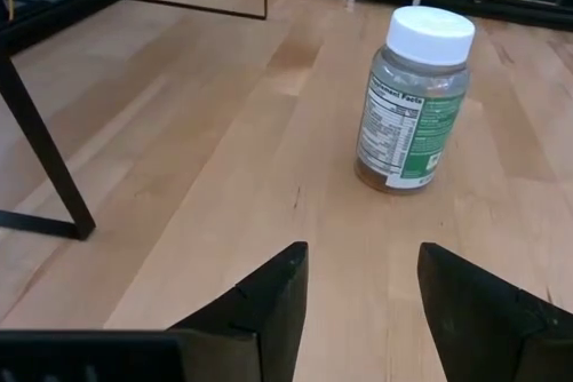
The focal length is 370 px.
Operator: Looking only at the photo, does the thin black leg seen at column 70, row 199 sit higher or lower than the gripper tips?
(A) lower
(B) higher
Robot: (B) higher
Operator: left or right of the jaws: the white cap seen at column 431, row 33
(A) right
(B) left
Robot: (A) right
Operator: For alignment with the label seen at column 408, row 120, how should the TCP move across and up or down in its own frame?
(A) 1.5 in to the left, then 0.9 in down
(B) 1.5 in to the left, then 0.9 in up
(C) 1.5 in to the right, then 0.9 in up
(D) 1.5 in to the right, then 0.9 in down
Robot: (C) 1.5 in to the right, then 0.9 in up
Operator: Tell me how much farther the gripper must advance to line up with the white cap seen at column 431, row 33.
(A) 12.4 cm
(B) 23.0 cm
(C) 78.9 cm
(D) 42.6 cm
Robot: (A) 12.4 cm
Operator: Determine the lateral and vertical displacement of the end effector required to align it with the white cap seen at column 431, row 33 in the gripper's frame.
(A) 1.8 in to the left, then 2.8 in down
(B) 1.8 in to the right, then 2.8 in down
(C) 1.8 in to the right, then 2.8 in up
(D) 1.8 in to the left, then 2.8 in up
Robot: (C) 1.8 in to the right, then 2.8 in up
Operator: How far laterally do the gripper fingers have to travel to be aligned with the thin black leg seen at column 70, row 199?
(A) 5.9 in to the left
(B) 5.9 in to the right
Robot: (A) 5.9 in to the left
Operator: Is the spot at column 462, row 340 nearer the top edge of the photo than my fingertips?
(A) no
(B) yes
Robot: (A) no
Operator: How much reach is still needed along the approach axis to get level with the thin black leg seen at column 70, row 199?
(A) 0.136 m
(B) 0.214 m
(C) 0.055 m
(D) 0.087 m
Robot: (D) 0.087 m
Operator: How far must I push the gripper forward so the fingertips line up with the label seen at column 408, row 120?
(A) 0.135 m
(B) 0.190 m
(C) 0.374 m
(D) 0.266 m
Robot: (A) 0.135 m
